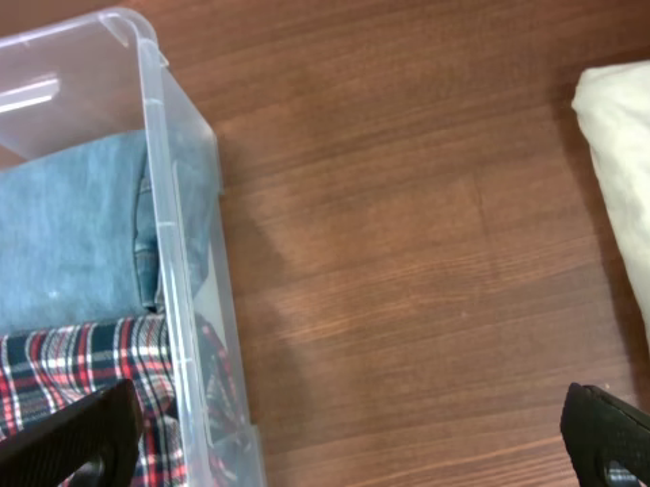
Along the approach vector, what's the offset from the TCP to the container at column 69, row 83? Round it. Roughly 27 centimeters.
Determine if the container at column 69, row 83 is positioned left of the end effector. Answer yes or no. yes
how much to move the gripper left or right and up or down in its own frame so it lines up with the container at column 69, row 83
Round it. Left by 22 centimeters, up by 4 centimeters.
